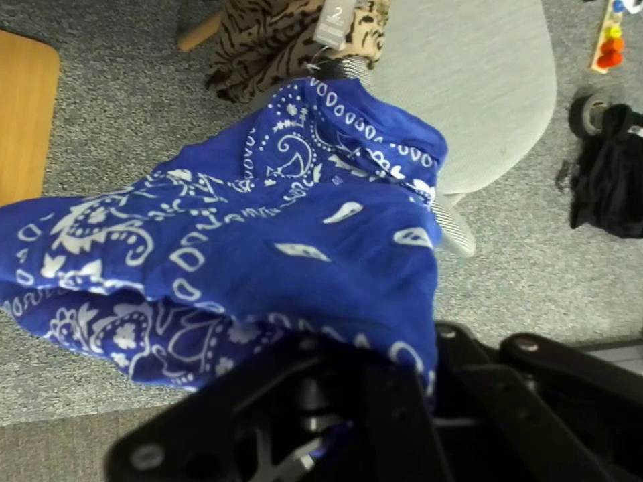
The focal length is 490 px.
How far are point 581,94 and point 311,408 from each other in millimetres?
1610

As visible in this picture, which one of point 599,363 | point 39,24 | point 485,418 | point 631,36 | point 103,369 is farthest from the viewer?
point 631,36

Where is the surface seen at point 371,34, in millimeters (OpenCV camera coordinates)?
(35, -145, 348)

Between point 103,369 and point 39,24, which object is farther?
point 103,369

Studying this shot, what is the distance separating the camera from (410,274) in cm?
13.1

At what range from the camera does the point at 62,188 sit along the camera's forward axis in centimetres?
101.8

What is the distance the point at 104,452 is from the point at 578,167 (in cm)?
148.2

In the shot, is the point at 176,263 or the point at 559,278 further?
the point at 559,278

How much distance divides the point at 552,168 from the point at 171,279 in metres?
1.53

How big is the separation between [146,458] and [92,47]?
3.669 ft

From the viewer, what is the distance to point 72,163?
3.343 ft

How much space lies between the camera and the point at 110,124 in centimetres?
103.6

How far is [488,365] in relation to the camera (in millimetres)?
109

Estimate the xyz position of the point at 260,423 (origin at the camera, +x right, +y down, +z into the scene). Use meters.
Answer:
(-0.013, 0.038, 0.102)

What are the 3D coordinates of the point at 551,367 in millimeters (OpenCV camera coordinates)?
(52, 29, 115)

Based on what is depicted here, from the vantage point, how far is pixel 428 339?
0.385 ft

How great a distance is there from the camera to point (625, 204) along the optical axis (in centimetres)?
149.4

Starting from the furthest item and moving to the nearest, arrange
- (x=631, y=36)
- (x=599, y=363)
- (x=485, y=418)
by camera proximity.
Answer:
(x=631, y=36) → (x=599, y=363) → (x=485, y=418)

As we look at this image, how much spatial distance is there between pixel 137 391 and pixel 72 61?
73.8 cm

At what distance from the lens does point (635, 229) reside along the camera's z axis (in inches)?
59.49

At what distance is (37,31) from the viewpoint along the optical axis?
0.97 m

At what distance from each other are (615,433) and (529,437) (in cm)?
3.5
